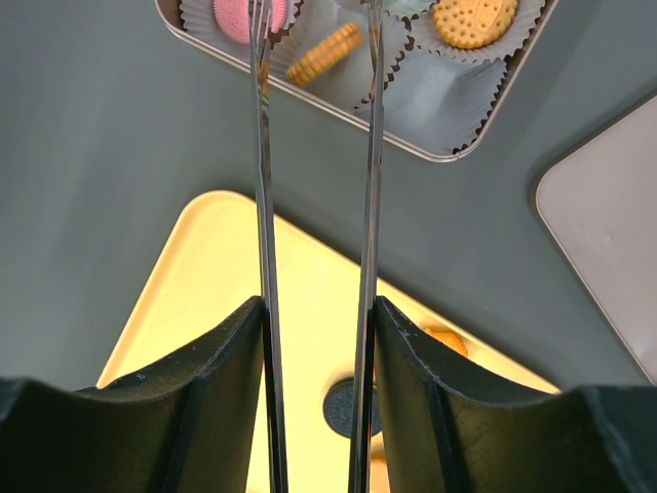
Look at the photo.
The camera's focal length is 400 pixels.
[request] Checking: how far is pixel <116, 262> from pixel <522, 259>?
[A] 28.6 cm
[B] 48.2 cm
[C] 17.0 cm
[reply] [A] 28.6 cm
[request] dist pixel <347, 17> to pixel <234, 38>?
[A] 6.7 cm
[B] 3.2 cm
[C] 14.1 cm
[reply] [A] 6.7 cm
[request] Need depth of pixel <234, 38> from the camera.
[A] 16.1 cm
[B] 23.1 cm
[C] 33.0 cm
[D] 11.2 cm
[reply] [B] 23.1 cm
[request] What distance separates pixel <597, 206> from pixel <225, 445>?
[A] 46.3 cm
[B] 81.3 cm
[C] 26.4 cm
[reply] [C] 26.4 cm
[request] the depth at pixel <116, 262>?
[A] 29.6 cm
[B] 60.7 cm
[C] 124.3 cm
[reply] [A] 29.6 cm
